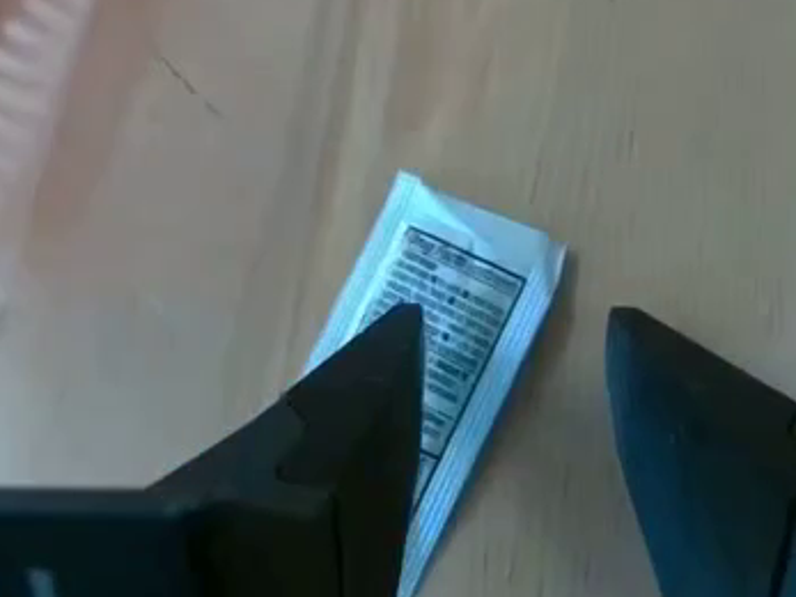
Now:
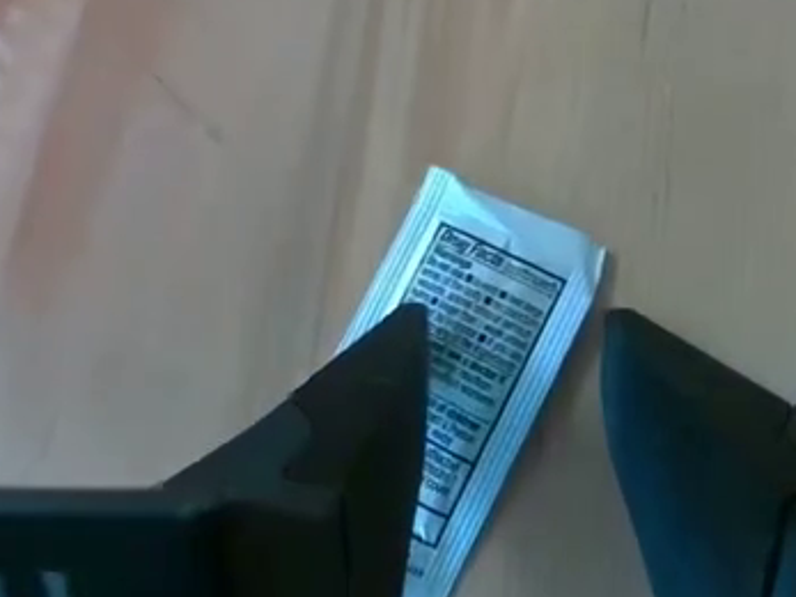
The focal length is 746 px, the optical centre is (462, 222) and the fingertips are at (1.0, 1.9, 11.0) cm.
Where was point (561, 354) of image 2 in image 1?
[521, 352]
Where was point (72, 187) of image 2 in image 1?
[82, 167]
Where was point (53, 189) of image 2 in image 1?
[66, 168]
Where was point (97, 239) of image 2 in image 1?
[104, 218]
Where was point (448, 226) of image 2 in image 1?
[415, 229]
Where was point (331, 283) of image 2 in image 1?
[310, 268]
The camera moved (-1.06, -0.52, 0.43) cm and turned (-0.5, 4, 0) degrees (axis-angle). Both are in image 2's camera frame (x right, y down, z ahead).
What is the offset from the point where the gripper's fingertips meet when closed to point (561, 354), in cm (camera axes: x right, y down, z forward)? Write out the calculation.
Match in image 1: (521, 352)
Lens distortion: small
Without the rotation = (521, 352) rotated by (0.5, -4, 0) degrees = (469, 345)
Disparity in x = 469 − 561 = -92 px
Pixels from centre = 469 − 462 = 7 px
Depth = (focal length × move right − pixels from centre × move ahead) / disparity = (746 × (-1.06) − 7 × 0.43) / (-92) = (-790.76 − 3.01) / (-92) = -793.77 / (-92) = 8.6 cm
Right of the camera = (x − centre x) × depth / focal length = (561 − 462) × 8.6 / 746 = 1.1 cm
Down from the camera = (y − centre y) × depth / focal length = (354 − 222) × 8.6 / 746 = 1.5 cm
From the fingertips = (right, down, depth) − fingertips = (1.1, 1.5, 8.6) − (1.0, 1.9, 11.0) = (0.1, -0.4, -2.4) cm
Between the fingers? maybe
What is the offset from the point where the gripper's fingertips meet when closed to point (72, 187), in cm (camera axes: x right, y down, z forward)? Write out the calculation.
Match in image 1: (82, 167)
Lens distortion: small
Without the rotation = (82, 167) rotated by (0.5, -4, 0) degrees = (14, 158)
Disparity in x = 14 − 72 = -58 px
Pixels from centre = 14 − 462 = -448 px
Depth = (focal length × move right − pixels from centre × move ahead) / disparity = (746 × (-1.06) − (-448) × 0.43) / (-58) = (-790.76 − (-192.64)) / (-58) = -598.12 / (-58) = 10.3 cm
Right of the camera = (x − centre x) × depth / focal length = (72 − 462) × 10.3 / 746 = -5.4 cm
Down from the camera = (y − centre y) × depth / focal length = (187 − 222) × 10.3 / 746 = -0.5 cm
From the fingertips = (right, down, depth) − fingertips = (-5.4, -0.5, 10.3) − (1.0, 1.9, 11.0) = (-6.4, -2.4, -0.7) cm
Between the fingers? no
